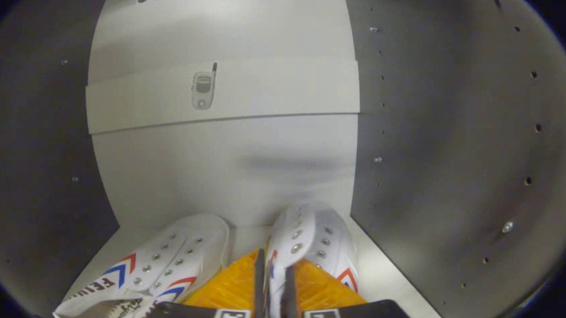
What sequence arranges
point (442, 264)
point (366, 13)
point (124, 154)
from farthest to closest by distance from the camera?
point (124, 154)
point (366, 13)
point (442, 264)

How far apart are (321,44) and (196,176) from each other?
0.760 ft

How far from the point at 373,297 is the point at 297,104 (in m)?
0.239

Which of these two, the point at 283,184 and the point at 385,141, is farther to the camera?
the point at 283,184

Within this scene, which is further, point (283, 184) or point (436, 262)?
point (283, 184)

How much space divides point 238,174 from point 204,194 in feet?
0.170

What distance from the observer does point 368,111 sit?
8.81 inches

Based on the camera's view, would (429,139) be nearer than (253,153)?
Yes

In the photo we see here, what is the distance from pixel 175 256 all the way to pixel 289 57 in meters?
0.261

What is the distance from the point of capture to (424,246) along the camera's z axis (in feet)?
0.451

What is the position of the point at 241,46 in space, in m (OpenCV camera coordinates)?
(-0.045, -0.144, 0.211)

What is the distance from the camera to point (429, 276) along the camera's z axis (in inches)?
4.83

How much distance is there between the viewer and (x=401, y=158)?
17.4 cm

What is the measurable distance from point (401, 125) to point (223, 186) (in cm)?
20.6

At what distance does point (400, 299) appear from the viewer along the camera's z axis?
13.4 cm

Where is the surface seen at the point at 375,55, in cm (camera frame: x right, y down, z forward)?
(9.4, -12.2, 18.7)

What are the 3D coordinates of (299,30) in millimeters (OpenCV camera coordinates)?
(20, -172, 214)

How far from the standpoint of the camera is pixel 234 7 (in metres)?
0.194

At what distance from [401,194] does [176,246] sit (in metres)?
0.219

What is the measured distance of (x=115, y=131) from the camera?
0.685ft

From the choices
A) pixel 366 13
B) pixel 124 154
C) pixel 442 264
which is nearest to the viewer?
pixel 442 264

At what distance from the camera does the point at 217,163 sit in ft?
0.797

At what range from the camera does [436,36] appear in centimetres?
10.0
